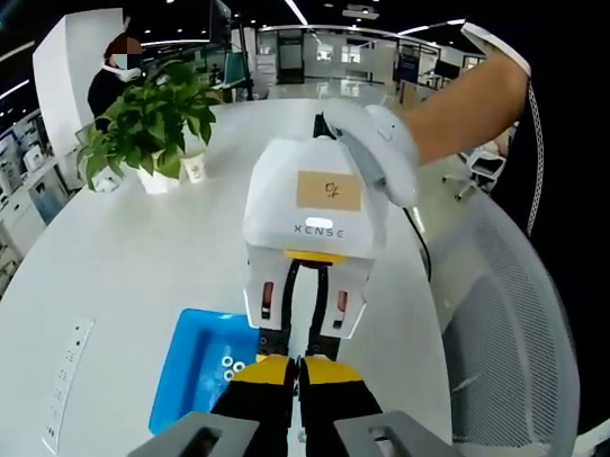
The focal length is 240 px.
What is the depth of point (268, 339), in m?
0.160
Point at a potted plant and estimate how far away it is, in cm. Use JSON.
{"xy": [161, 118], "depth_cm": 36.0}
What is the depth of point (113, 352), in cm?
26.5
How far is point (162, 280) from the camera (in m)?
0.365
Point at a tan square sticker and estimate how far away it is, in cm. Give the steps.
Position in the image: (321, 189)
Opposite edges: (298, 189), (360, 193)
Size in the image = √((360 - 298)² + (193 - 189)²) = 62 px
Actual size ≈ 2.5 cm
Distance = focal length · actual size / size in the image = 240 · 2.5 / 62 = 9.7 cm
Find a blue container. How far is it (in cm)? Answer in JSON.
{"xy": [206, 335], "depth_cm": 29.6}
